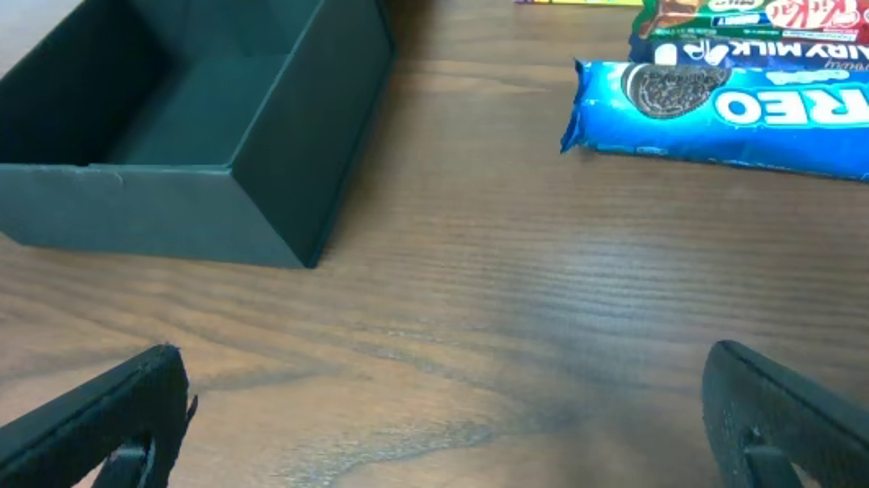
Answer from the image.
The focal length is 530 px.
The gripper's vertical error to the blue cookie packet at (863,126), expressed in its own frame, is 0.007 m up.
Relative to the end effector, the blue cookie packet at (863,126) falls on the right.
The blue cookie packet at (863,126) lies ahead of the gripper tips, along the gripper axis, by 0.133 m.
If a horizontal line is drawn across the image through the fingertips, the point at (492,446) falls below it.
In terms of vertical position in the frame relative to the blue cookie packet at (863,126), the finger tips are further down.
